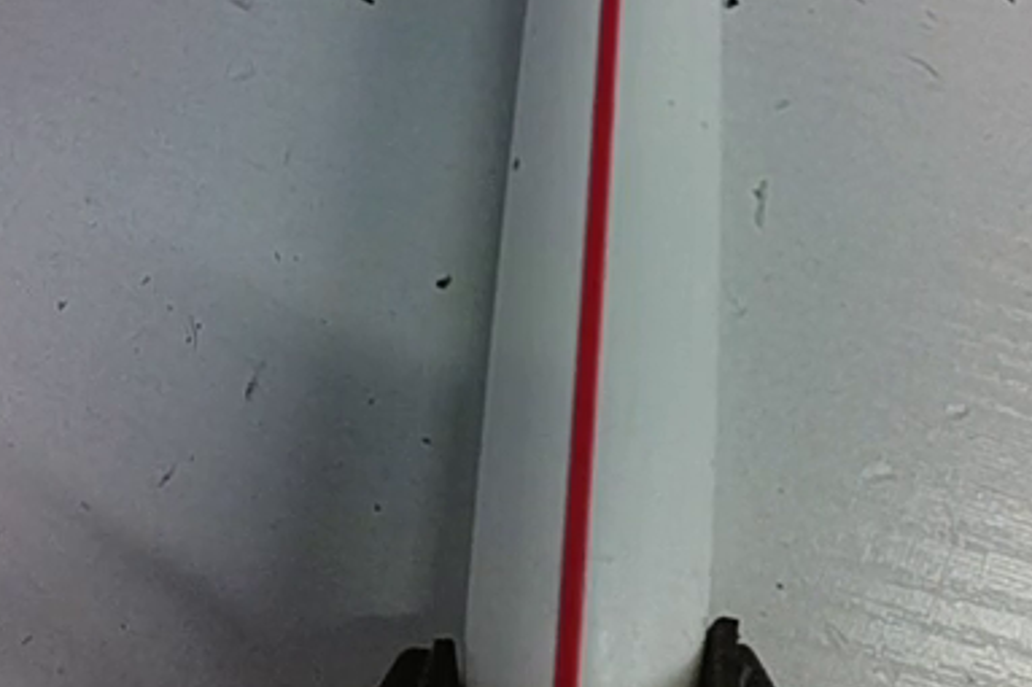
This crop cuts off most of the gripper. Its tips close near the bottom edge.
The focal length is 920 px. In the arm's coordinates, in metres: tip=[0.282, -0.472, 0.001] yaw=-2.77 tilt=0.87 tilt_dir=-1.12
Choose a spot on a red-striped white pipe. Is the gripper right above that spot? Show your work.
Red-striped white pipe: pixel (588, 607)
Spot straight below the gripper: (583, 679)
Error right in the image ≈ 0.000 m
Error up in the image ≈ 0.009 m
Image right, in the arm's axes = (cos(yaw), sin(yaw)) = (cos(-2.77), sin(-2.77)) = (-0.932, -0.363)
Image up, in the arm's axes = (-sin(yaw), cos(yaw)) = (0.363, -0.932)
Move = error right * image right + error up * image up = 0.000 * (-0.932, -0.363) + 0.009 * (0.363, -0.932) = (0.003, -0.008) m
New position = tip + move = (0.282, -0.472) + (0.003, -0.008) = (0.285, -0.480) m
Distance to move = sqrt(0.003^2 + (-0.008)^2) = 0.009 m
Lined up (within 0.02 m)? 0.009 < 0.02, so yes
